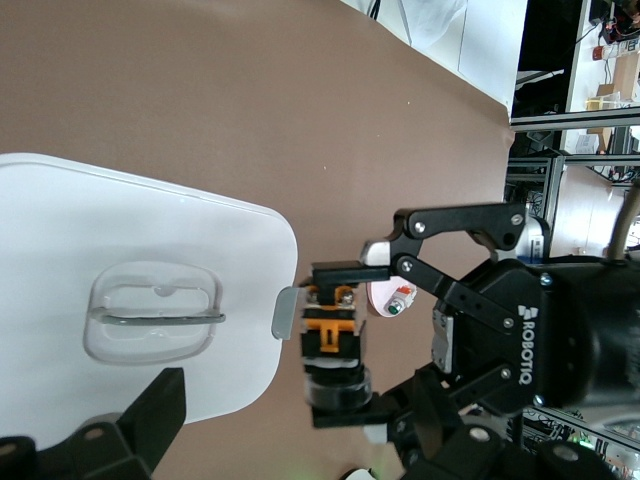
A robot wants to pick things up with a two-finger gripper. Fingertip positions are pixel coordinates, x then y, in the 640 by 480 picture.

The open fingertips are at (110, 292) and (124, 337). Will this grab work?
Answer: Yes

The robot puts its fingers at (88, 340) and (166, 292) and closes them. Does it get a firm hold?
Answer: Yes

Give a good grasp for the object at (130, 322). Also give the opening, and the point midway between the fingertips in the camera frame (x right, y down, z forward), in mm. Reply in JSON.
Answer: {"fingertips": [[128, 330], [131, 297]], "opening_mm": 29, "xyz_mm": [-165, 60, 330]}

